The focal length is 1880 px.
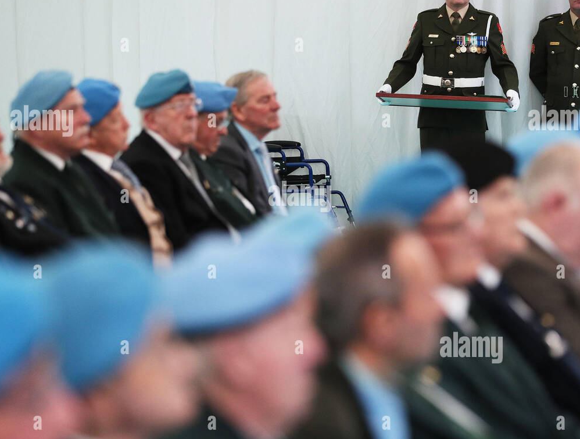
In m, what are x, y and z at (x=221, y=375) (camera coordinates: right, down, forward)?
(-0.08, 0.19, 2.31)

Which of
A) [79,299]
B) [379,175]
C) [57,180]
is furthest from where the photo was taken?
[57,180]

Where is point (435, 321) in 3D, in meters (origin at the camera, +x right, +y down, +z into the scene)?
(0.23, 0.16, 3.01)

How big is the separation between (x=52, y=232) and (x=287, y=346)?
11.3ft

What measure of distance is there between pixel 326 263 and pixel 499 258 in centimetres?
129

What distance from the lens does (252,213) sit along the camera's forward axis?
8189 millimetres

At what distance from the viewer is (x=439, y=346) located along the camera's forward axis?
315cm

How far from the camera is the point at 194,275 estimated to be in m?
2.35

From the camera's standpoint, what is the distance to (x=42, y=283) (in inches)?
81.8

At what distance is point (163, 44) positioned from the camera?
16.8 metres

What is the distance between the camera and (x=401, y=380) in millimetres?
2899

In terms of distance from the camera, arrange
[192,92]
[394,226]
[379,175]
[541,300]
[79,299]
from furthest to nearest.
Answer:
[192,92], [541,300], [379,175], [394,226], [79,299]

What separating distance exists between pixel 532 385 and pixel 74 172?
10.2 feet

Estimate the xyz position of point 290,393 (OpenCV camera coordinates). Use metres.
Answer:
(0.00, 0.23, 2.45)

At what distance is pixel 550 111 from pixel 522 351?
39.1 ft

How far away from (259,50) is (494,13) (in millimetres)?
2278

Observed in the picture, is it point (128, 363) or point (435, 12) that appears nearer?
point (128, 363)

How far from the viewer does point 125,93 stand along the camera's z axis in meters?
16.9

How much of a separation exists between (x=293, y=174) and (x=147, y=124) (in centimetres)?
882

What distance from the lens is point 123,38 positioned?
55.1ft

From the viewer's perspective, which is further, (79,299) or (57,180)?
(57,180)

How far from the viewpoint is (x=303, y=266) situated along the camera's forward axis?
2.54 metres

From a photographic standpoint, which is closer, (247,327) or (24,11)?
(247,327)
